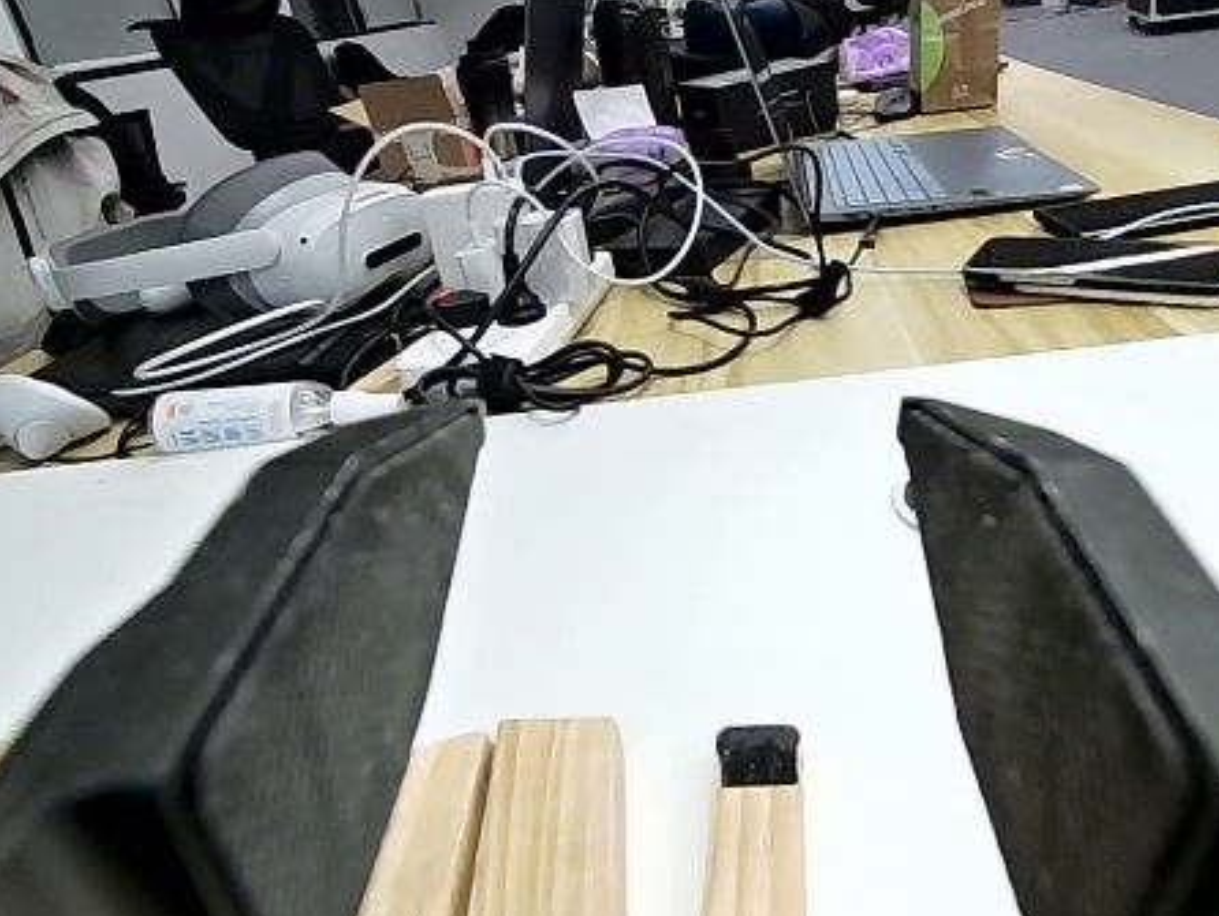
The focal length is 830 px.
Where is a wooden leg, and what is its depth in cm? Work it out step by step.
Pixel: (553, 859)
Opposite edges: (482, 847), (621, 847)
Apparent size = 621 - 482 = 139 px
True size ≈ 3.5 cm
Depth = focal length · true size / apparent size = 830 · 3.5 / 139 = 20.9 cm
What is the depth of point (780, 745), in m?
0.23
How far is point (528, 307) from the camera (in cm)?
55.9
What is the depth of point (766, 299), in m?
0.60
